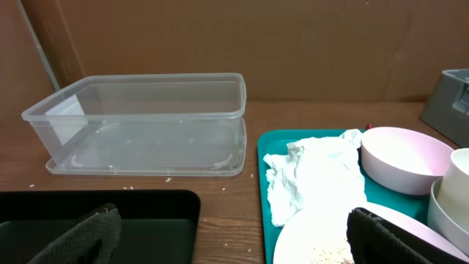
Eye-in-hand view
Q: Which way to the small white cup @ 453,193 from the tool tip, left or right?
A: My answer: right.
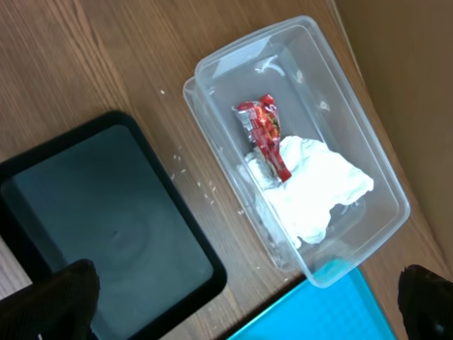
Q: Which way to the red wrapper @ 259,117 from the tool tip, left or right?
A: My answer: right.
